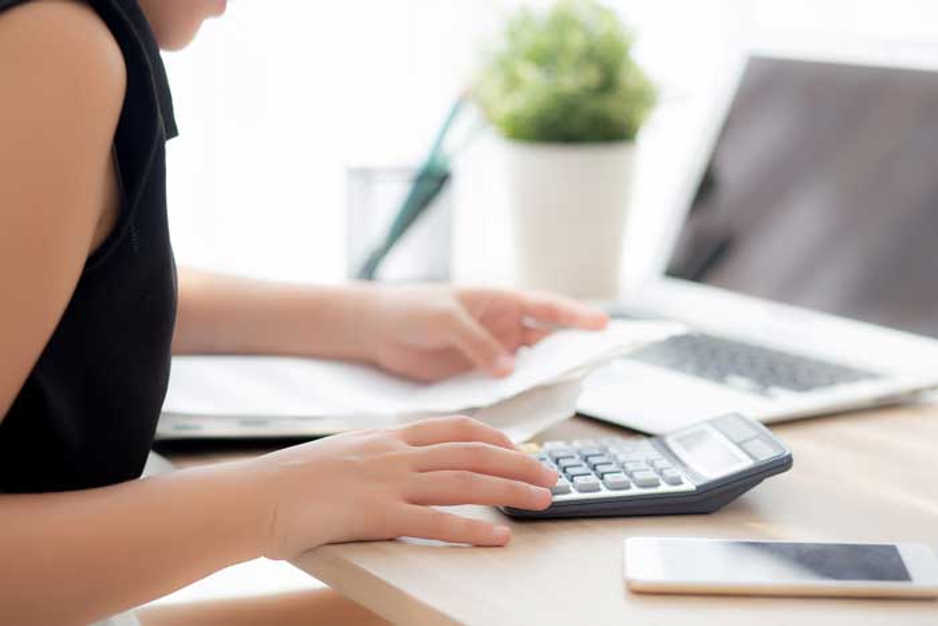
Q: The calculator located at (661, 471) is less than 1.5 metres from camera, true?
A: yes
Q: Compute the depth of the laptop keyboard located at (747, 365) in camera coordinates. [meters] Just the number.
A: 1.26
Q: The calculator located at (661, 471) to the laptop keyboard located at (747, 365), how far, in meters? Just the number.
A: 0.27
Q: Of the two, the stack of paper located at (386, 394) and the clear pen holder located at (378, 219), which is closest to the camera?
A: stack of paper
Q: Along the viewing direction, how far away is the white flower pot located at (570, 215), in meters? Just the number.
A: 1.51
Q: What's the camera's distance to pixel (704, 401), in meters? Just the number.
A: 1.18
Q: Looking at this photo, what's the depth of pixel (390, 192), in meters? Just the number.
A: 1.54
